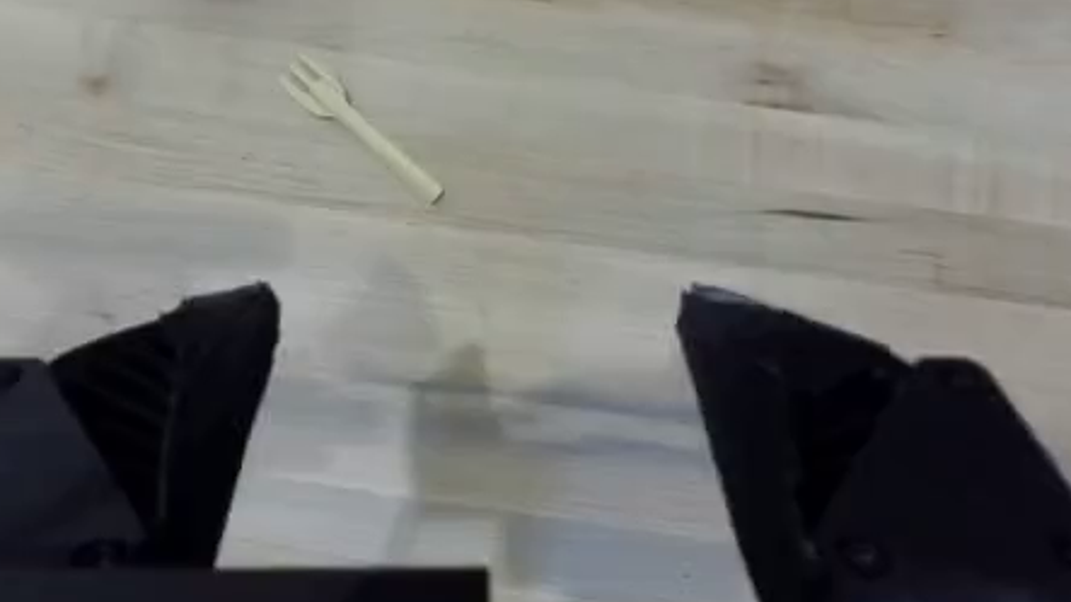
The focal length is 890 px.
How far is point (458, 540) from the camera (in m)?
0.462
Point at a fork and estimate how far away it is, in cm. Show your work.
Position in the image: (310, 83)
Edge pixels: (293, 65), (431, 204)
Span in pixels = sqrt((431 - 293)**2 + (204 - 65)**2) = 196 px
Real span ~ 11.2 cm
Distance from the camera = focal length * real span / span in pixels = 890 * 11.2 / 196 = 50.9 cm
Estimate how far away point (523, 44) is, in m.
0.504
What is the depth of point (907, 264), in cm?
48.7
